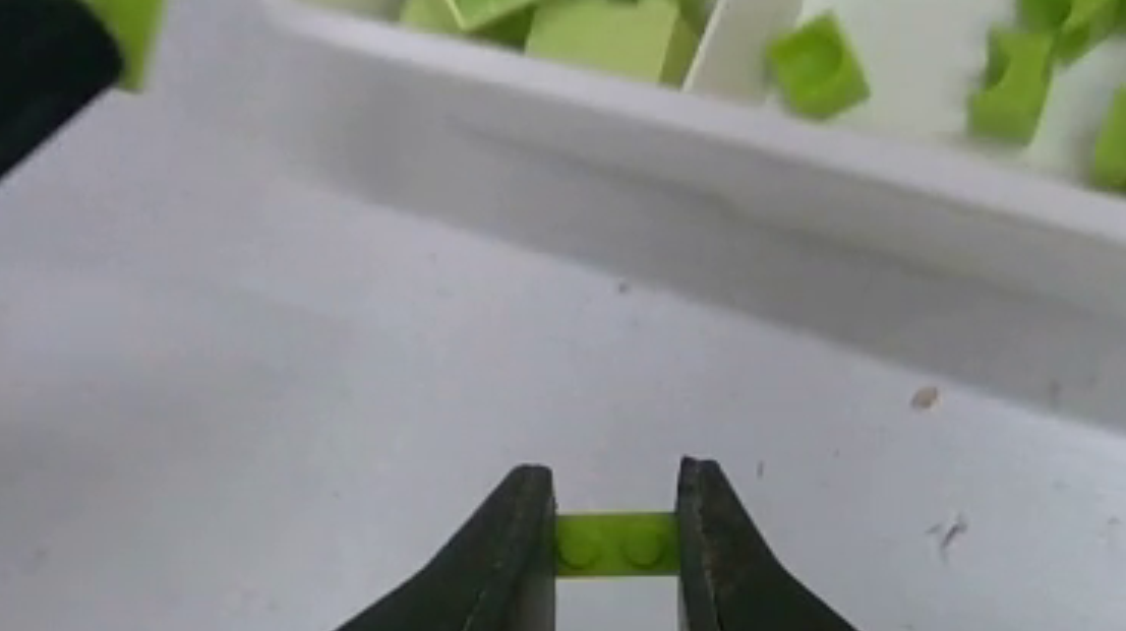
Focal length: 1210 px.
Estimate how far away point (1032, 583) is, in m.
0.22
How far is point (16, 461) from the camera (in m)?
0.31
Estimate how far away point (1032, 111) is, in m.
0.23
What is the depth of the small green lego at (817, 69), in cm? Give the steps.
Actual size ≈ 1.7 cm
Edge pixels: (778, 89), (851, 53)
Apparent size = √((851 - 778)² + (89 - 53)²) = 81 px
Distance = focal length × actual size / apparent size = 1210 × 1.7 / 81 = 25.4 cm
